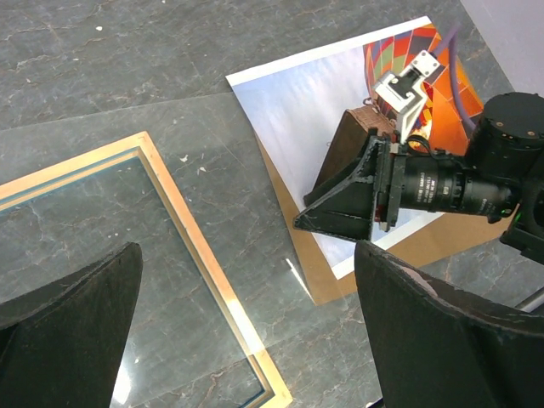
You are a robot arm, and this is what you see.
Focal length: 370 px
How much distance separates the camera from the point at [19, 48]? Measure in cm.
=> 41.1 centimeters
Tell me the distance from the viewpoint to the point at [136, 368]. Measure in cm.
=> 35.8 centimeters
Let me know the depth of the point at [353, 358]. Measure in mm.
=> 434 millimeters
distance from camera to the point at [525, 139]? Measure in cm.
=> 28.8 centimeters
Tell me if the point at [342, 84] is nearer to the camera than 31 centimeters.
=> No
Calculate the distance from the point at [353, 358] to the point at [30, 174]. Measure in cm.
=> 40.9 centimeters
